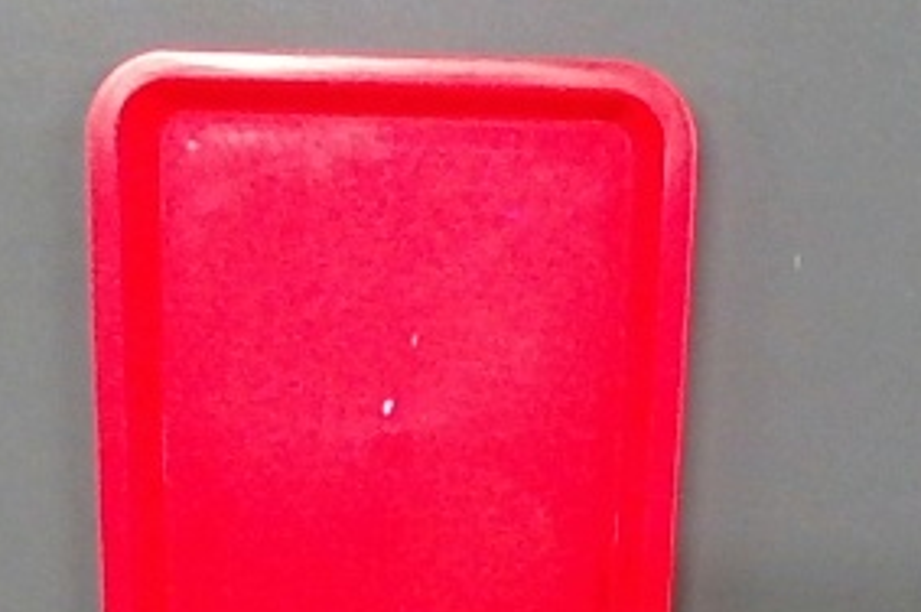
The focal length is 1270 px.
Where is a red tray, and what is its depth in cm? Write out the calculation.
Location: (392, 284)
Edge pixels: (98, 405), (677, 426)
Span in the image = sqrt((677 - 98)^2 + (426 - 405)^2) = 579 px
Real span: about 26.8 cm
Distance from the camera = focal length * real span / span in the image = 1270 * 26.8 / 579 = 58.8 cm
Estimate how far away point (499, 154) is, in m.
0.573
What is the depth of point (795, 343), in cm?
58.8
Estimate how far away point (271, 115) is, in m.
0.572
